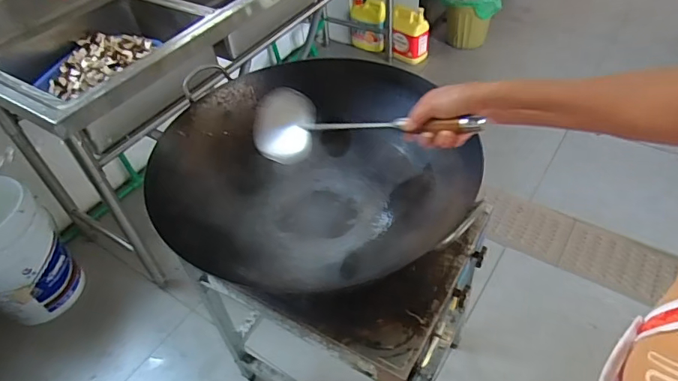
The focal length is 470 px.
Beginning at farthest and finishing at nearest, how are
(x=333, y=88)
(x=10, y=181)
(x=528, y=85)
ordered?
1. (x=10, y=181)
2. (x=333, y=88)
3. (x=528, y=85)

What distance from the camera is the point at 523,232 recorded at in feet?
5.801

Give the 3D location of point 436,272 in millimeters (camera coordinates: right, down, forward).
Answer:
(186, 156, 887)

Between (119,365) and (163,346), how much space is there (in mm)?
137

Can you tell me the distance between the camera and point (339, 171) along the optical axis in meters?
1.026

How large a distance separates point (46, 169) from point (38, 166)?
26mm

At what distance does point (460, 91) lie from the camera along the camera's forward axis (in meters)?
0.548

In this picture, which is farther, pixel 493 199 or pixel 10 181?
pixel 493 199

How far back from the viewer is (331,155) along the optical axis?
104.6 cm

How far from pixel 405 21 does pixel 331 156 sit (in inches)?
67.62

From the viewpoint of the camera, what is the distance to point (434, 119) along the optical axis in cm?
57.6

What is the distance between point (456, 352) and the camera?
4.708 feet

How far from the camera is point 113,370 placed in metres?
1.478

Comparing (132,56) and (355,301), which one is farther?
(132,56)

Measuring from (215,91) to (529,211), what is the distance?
4.389 ft

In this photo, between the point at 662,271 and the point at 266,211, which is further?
the point at 662,271

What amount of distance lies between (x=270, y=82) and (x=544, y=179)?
1.240 meters

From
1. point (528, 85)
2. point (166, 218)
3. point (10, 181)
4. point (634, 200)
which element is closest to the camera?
point (528, 85)

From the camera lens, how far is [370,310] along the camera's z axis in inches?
32.72

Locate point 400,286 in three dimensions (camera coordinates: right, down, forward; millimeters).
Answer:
(114, 177, 858)

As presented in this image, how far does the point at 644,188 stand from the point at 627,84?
1560 mm

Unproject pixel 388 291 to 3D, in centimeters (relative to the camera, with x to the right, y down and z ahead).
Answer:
(9.1, 18.4, 85.2)

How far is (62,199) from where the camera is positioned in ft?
5.263
